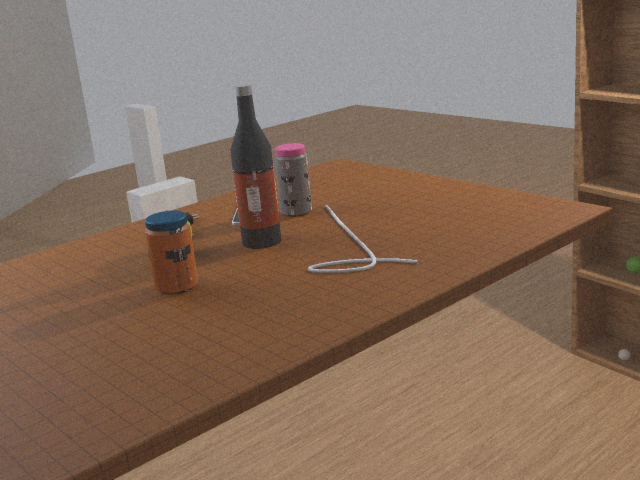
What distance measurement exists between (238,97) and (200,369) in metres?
0.564

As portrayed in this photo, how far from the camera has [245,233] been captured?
60.79 inches

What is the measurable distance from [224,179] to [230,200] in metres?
3.861

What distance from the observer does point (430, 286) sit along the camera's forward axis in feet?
4.284

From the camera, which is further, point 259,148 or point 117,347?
point 259,148

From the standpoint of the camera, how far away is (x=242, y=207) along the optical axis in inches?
60.08

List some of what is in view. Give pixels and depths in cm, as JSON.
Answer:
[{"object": "bottle", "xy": [254, 177], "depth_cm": 149.7}]

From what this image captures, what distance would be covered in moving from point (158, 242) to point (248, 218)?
0.774ft

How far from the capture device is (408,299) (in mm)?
1267

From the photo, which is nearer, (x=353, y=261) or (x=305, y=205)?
(x=353, y=261)

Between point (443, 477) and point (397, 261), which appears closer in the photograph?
point (397, 261)

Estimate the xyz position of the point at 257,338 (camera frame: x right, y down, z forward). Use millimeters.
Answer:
(-90, 142, 1186)

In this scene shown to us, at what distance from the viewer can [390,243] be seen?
59.34 inches

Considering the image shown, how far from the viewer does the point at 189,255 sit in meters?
1.363

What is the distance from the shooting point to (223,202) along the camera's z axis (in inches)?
73.02

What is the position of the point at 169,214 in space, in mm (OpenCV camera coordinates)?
(-251, -42, 1367)

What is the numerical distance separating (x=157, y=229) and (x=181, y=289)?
0.362ft

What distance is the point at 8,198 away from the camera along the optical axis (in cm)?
531.9
